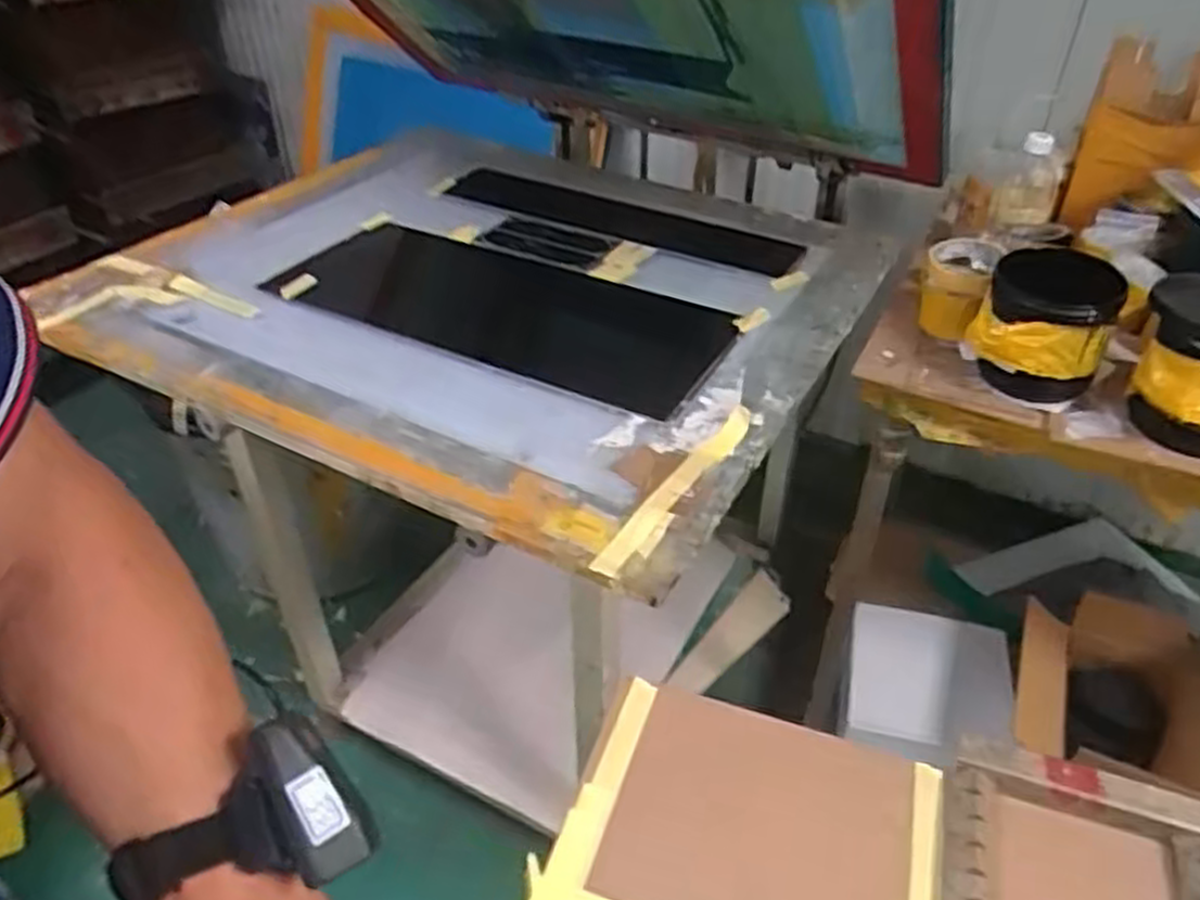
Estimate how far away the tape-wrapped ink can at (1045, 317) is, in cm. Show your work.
Endpoints: (1076, 248), (1011, 399)
Real size ≈ 16.9 cm
Size in pixels = √((1076 - 1011)² + (399 - 248)²) = 164 px
Focal length ≈ 850 px
Distance from the camera = focal length × real size / size in pixels = 850 × 16.9 / 164 = 87.6 cm
